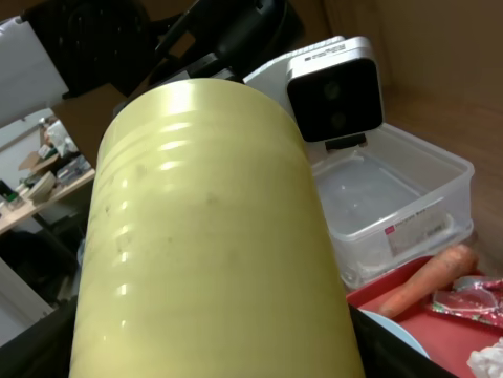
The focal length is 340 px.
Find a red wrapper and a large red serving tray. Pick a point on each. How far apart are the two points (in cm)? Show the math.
Red wrapper: pixel (499, 302), depth ~ 35.2 cm
Large red serving tray: pixel (450, 336), depth ~ 36.7 cm
Difference across the image ~ 5.8 cm
Depth difference = 36.7 - 35.2 = 1.5 cm
Straight-line distance = sqrt(difference across the image**2 + depth difference**2) = sqrt(5.8**2 + 1.5**2) = 6.0 cm
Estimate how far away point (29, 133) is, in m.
2.547
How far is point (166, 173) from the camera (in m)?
0.073
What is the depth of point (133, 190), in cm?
7.3
